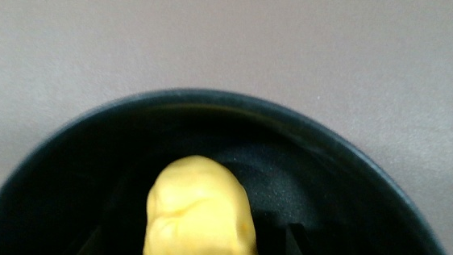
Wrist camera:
From the jaws, how far left or right is the potato? In centimeters, please.

0.3 right

